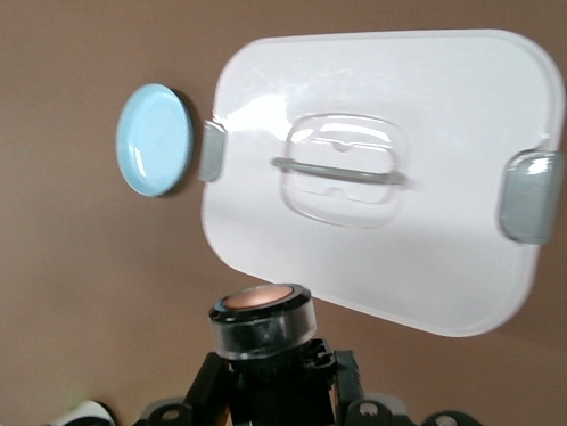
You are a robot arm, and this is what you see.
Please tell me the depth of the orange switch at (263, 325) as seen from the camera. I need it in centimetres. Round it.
roughly 13cm
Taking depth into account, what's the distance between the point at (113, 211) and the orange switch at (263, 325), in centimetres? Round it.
roughly 77cm
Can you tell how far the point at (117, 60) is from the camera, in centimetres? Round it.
roughly 82cm
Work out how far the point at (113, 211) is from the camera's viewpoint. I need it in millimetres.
roughly 841mm
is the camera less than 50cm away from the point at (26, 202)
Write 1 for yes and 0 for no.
0
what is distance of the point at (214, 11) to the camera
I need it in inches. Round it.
roughly 27in
